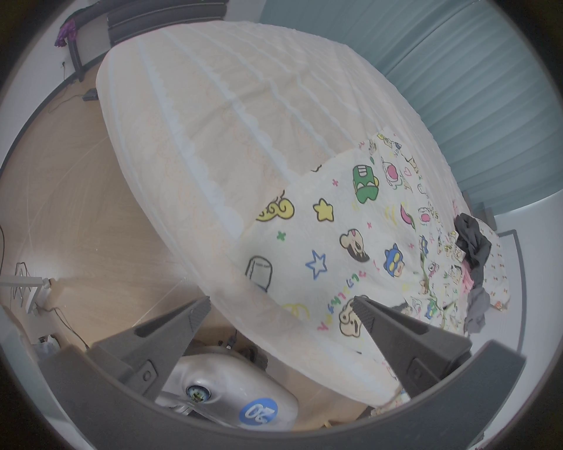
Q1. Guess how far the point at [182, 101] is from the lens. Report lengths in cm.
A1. 13.3 centimeters

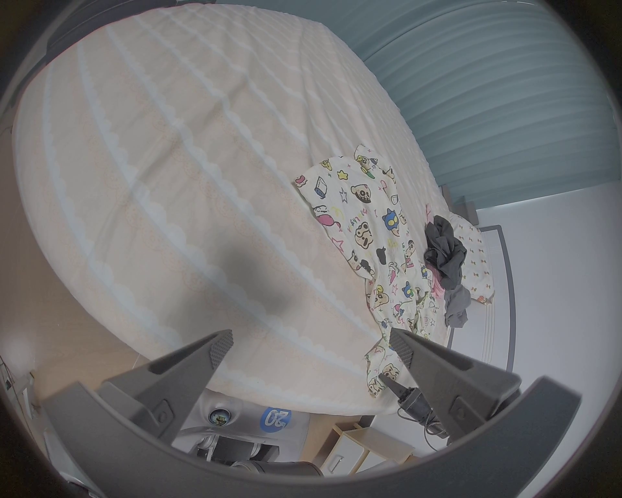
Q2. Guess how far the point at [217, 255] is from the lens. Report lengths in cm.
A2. 16.1 centimeters

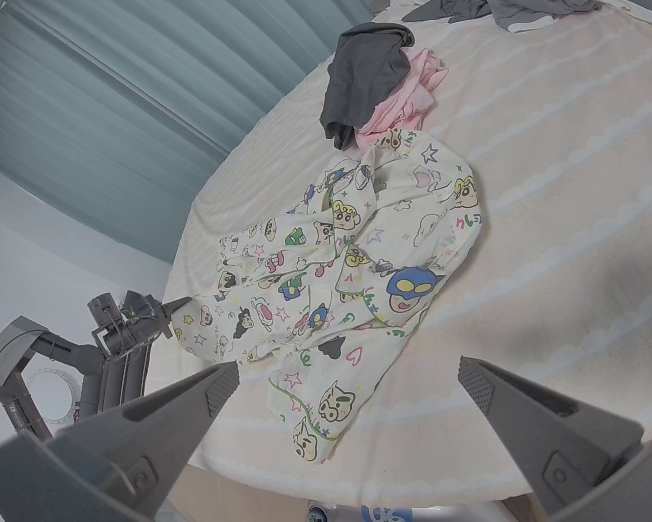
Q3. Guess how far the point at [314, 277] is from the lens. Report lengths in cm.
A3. 32.4 centimeters

